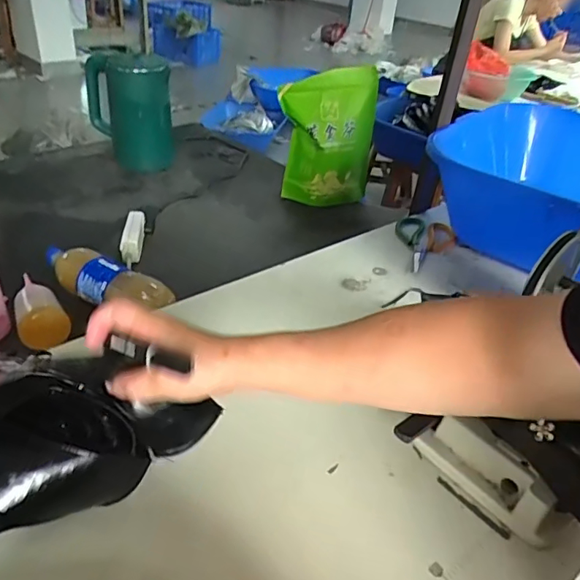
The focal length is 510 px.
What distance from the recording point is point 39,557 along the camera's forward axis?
427mm

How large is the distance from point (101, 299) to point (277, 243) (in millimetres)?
382

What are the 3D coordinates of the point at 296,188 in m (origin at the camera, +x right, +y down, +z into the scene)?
(0.015, -0.215, 1.081)

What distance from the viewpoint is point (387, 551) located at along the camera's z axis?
0.451 metres

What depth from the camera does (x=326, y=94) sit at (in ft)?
3.355

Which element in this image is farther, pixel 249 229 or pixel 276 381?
pixel 249 229

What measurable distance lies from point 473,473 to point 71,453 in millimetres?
374

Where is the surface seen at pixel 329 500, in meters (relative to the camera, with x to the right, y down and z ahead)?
(0.038, 0.200, 0.486)

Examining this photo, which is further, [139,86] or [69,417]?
[139,86]

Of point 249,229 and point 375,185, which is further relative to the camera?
point 375,185

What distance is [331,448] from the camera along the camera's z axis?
52.9 cm

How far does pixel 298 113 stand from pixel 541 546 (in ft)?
2.676

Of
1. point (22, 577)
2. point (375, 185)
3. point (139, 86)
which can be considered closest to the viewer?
point (22, 577)

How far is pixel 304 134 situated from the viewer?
1023 mm

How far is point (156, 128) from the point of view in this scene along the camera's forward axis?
118.2 cm

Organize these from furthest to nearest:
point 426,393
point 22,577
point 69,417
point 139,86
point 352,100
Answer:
point 139,86
point 352,100
point 69,417
point 22,577
point 426,393

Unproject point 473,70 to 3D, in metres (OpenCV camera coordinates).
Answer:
(0.649, -0.775, 1.806)

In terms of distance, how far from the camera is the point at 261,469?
0.501m

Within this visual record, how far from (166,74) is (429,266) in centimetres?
68.4

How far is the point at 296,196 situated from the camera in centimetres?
109.8

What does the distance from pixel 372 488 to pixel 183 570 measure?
188 mm

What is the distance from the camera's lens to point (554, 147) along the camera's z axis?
98.3 centimetres

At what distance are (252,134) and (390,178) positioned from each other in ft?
2.860
